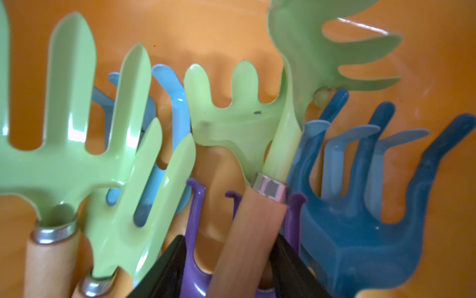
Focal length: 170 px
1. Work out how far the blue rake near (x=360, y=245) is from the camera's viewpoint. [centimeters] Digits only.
9.7
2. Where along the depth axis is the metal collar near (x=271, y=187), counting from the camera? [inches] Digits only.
2.9
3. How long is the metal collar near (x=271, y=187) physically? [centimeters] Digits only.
1.5
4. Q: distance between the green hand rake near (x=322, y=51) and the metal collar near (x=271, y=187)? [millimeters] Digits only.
74
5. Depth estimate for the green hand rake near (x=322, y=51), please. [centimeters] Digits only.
9.0
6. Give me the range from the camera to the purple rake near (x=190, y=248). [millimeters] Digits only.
104
